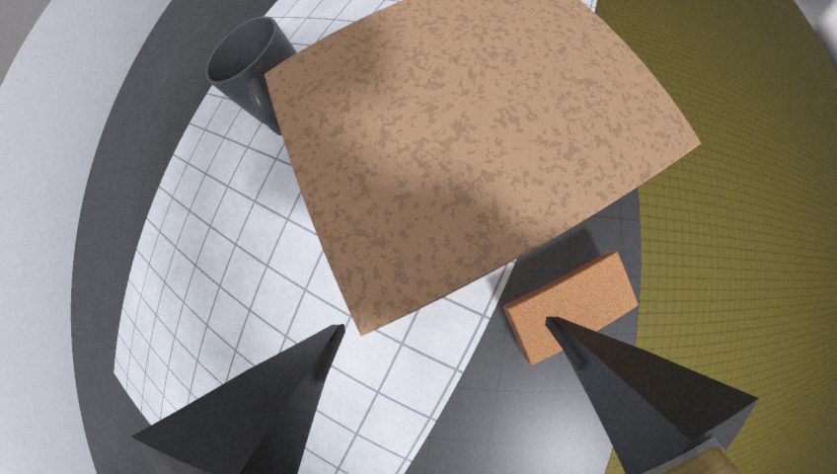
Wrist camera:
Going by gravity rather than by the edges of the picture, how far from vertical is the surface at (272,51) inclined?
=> 1 deg
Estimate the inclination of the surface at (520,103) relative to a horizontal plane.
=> 0 deg
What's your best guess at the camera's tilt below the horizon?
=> 77 deg
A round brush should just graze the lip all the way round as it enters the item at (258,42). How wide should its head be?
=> 2.6 in
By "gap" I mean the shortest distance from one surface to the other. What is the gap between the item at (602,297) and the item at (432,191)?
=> 0.9 in
